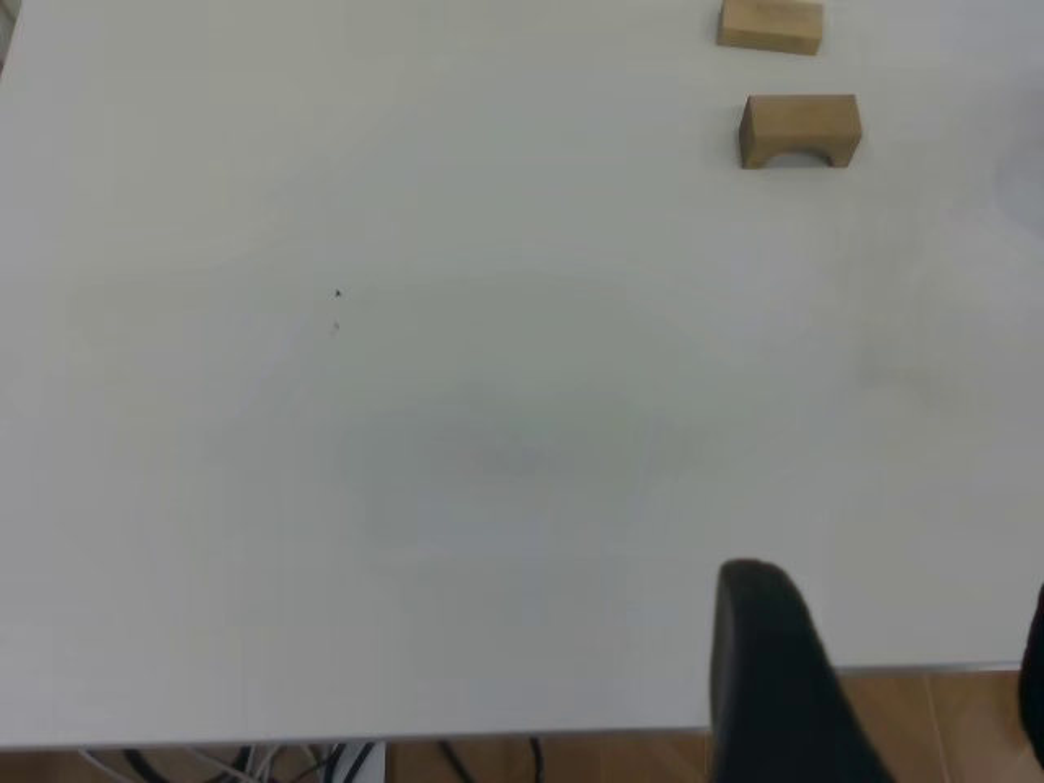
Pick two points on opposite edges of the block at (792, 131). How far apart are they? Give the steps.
Physical size ~ 6.4 cm
Opposite edges: (739, 132), (860, 130)
Apparent size = sqrt((860 - 739)**2 + (132 - 130)**2) = 121 px
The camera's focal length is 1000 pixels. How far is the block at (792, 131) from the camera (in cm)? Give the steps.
Depth = focal length * physical size / apparent size = 1000 * 6.4 / 121 = 52.9 cm
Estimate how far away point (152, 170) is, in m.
0.572
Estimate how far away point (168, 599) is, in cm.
46.9
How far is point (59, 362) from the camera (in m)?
0.521
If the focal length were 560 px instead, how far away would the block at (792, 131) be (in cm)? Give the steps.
Depth = focal length * physical size / apparent size = 560 * 6.4 / 121 = 29.6 cm
